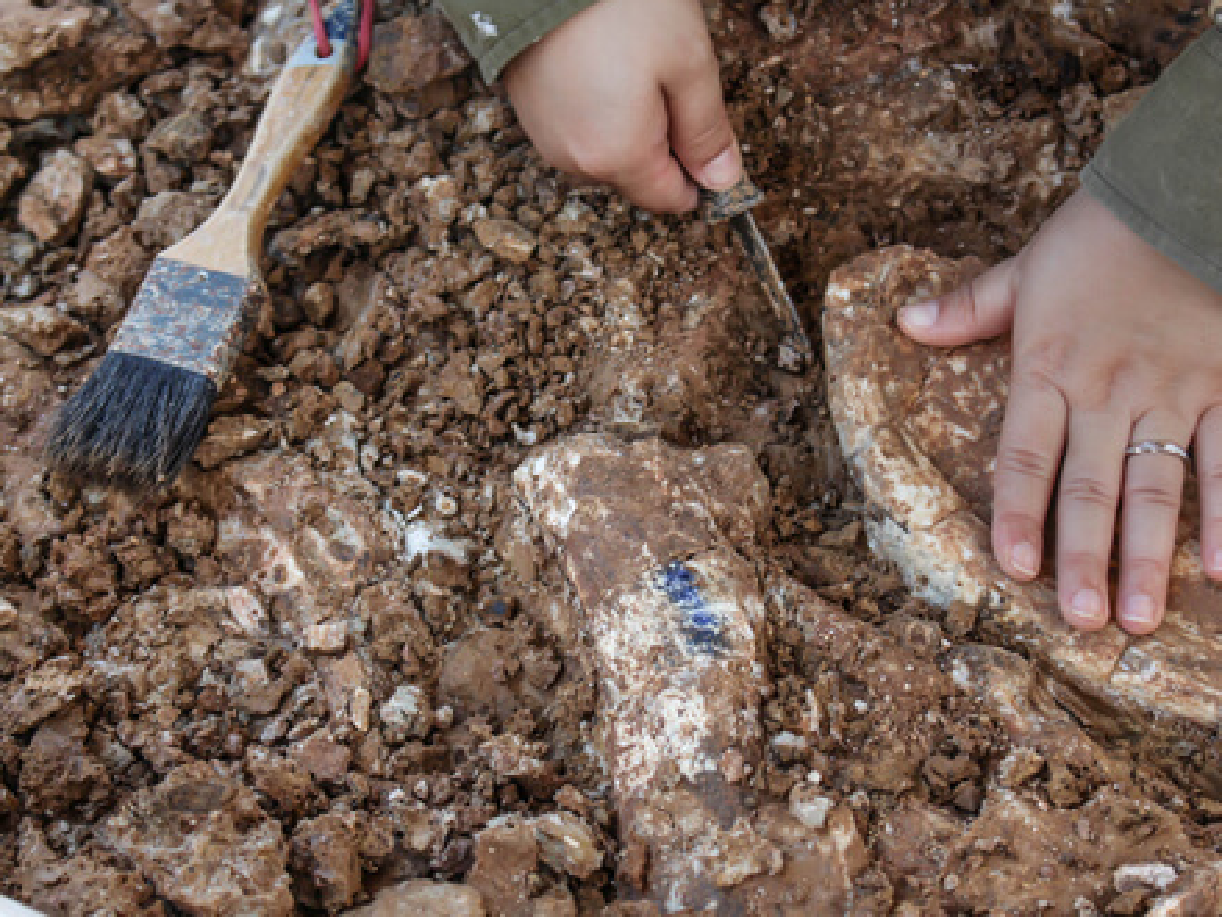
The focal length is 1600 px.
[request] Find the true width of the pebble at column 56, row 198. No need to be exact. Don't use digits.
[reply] one inch
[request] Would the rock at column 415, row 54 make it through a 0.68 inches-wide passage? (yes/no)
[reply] no
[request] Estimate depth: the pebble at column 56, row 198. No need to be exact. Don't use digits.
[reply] twenty-six inches
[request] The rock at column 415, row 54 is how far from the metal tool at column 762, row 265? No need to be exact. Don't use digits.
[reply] seven inches
